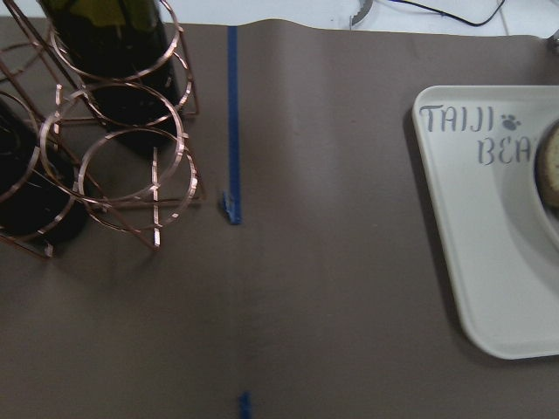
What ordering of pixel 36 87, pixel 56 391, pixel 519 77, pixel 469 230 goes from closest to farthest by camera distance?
pixel 56 391
pixel 469 230
pixel 36 87
pixel 519 77

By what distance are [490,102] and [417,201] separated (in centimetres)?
15.4

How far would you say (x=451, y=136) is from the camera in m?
0.430

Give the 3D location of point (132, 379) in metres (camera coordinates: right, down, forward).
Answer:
(-0.120, 0.136, 0.329)

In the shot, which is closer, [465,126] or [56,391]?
[56,391]

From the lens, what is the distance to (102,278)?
35.8 centimetres

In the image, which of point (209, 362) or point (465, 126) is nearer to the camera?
point (209, 362)

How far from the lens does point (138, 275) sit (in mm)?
360

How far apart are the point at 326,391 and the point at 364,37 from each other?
0.387 m

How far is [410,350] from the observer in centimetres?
34.5

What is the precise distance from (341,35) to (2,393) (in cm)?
48.5

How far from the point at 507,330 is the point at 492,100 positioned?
0.247 metres

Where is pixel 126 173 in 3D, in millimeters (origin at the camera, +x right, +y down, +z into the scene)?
(-151, -38, 399)

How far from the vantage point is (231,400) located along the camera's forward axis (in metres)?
0.325

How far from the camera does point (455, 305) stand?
361mm

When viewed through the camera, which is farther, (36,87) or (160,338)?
(36,87)

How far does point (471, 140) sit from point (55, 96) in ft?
1.453

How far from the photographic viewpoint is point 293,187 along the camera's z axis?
399mm

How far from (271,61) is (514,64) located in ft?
0.935

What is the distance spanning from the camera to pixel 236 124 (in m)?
0.425

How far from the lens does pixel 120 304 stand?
35.0cm

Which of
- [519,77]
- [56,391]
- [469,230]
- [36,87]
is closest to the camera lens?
[56,391]

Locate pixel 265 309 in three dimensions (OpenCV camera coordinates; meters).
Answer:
(-0.012, 0.085, 0.352)
